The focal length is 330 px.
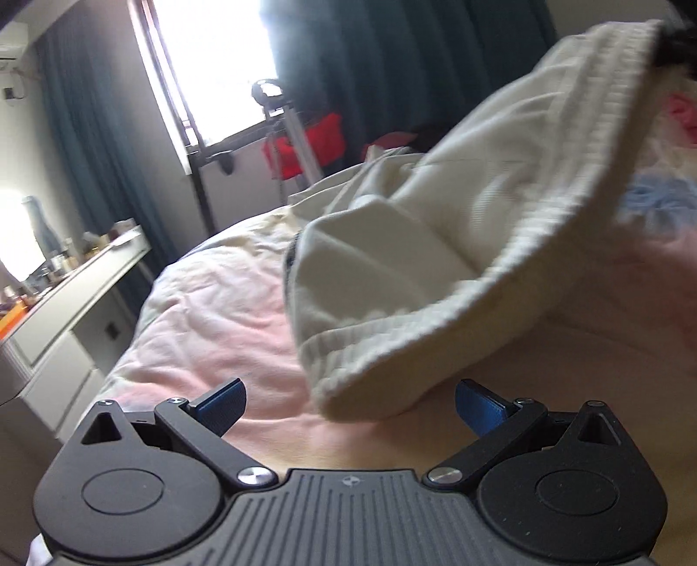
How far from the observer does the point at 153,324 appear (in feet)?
1.354

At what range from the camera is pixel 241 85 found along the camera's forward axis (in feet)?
4.884

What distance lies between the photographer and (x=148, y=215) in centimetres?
161.9

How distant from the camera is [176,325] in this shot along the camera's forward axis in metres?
0.388

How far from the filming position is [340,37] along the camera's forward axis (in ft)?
4.120

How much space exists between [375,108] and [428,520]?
176.3 cm

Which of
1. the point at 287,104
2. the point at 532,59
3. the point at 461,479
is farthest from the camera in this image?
the point at 532,59

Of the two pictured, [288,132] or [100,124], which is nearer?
[288,132]

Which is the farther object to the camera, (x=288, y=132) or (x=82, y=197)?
(x=82, y=197)

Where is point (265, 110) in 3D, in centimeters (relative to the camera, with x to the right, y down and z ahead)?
(-31.8, -71.5, 104.5)

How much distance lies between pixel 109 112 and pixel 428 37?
1894 mm

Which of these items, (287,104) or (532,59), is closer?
(287,104)

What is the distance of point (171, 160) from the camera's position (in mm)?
1609

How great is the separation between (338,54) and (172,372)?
1.675 meters

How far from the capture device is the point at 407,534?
0.044 m

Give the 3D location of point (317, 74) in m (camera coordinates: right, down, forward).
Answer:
(-0.165, -1.149, 1.356)

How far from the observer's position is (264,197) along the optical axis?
69.17 inches

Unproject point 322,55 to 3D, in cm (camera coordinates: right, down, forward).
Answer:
(-14.1, -125.5, 130.7)

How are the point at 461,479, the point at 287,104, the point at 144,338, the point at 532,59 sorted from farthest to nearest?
1. the point at 532,59
2. the point at 287,104
3. the point at 144,338
4. the point at 461,479

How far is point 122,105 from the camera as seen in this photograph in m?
1.374

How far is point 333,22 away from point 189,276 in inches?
61.61

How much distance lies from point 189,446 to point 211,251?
0.580 meters

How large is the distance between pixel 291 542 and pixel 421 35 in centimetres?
191.9
